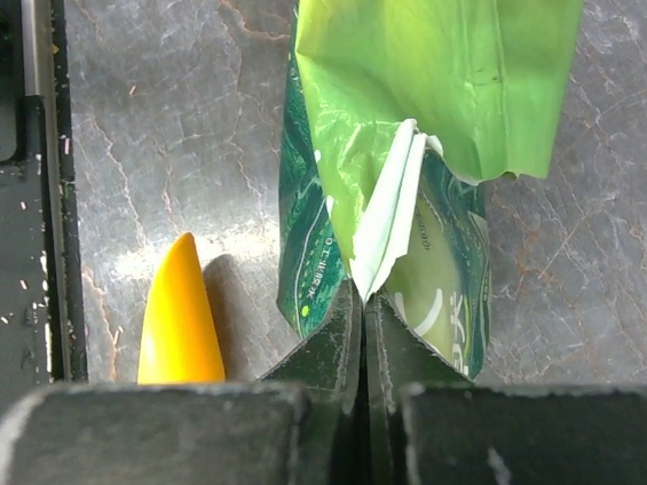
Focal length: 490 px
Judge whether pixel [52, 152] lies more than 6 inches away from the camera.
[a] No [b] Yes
b
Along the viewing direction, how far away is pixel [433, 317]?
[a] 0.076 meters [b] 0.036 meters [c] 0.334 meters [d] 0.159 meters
d
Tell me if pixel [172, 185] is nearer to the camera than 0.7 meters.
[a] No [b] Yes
b
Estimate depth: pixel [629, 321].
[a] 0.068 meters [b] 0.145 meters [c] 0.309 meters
c
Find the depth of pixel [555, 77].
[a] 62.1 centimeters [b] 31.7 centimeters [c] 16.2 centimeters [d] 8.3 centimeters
c
